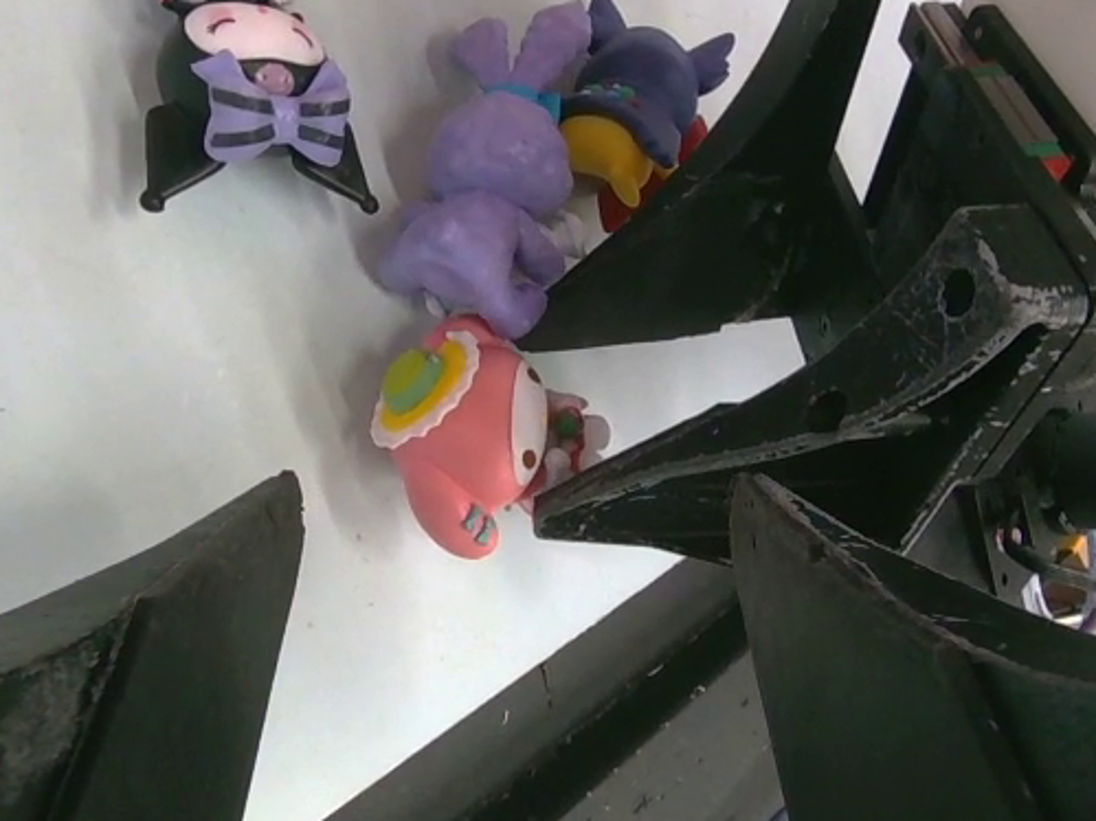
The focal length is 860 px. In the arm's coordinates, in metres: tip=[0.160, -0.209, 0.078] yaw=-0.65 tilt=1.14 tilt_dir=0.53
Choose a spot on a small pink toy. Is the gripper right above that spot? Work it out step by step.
Small pink toy: at (466, 420)
Where the gripper would land: (322, 498)
Gap right in the image ~ 0.018 m
Gap up in the image ~ 0.018 m
Image right, in the arm's axes = (cos(yaw), sin(yaw)) = (cos(-0.65), sin(-0.65)) = (0.796, -0.605)
Image up, in the arm's axes = (-sin(yaw), cos(yaw)) = (0.605, 0.796)
Move = gap right * image right + gap up * image up = 0.018 * (0.796, -0.605) + 0.018 * (0.605, 0.796) = (0.025, 0.003) m
Goal = tip + move = (0.160, -0.209) + (0.025, 0.003) = (0.185, -0.206) m
Distance to move = sqrt(0.025**2 + 0.003**2) = 0.025 m
Lined up (within 0.02 m)? 0.025 >= 0.02, so no
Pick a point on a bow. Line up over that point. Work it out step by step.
Bow: at (247, 124)
Where the gripper would land: (322, 498)
Gap right in the image ~ -0.034 m
Gap up in the image ~ 0.072 m
Image right, in the arm's axes = (cos(yaw), sin(yaw)) = (cos(-0.65), sin(-0.65)) = (0.796, -0.605)
Image up, in the arm's axes = (-sin(yaw), cos(yaw)) = (0.605, 0.796)
Move = gap right * image right + gap up * image up = -0.034 * (0.796, -0.605) + 0.072 * (0.605, 0.796) = (0.016, 0.078) m
Goal = tip + move = (0.160, -0.209) + (0.016, 0.078) = (0.176, -0.131) m
Distance to move = sqrt(0.016**2 + 0.078**2) = 0.080 m
Lined up before the move (within 0.02 m)? 0.080 >= 0.02, so no
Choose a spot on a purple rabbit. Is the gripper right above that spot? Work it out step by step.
Purple rabbit: at (473, 246)
Where the gripper would land: (322, 498)
Gap right in the image ~ 0.018 m
Gap up in the image ~ 0.057 m
Image right, in the arm's axes = (cos(yaw), sin(yaw)) = (cos(-0.65), sin(-0.65)) = (0.796, -0.605)
Image up, in the arm's axes = (-sin(yaw), cos(yaw)) = (0.605, 0.796)
Move = gap right * image right + gap up * image up = 0.018 * (0.796, -0.605) + 0.057 * (0.605, 0.796) = (0.049, 0.034) m
Goal = tip + move = (0.160, -0.209) + (0.049, 0.034) = (0.209, -0.175) m
Distance to move = sqrt(0.049**2 + 0.034**2) = 0.060 m
Lined up (within 0.02 m)? 0.060 >= 0.02, so no
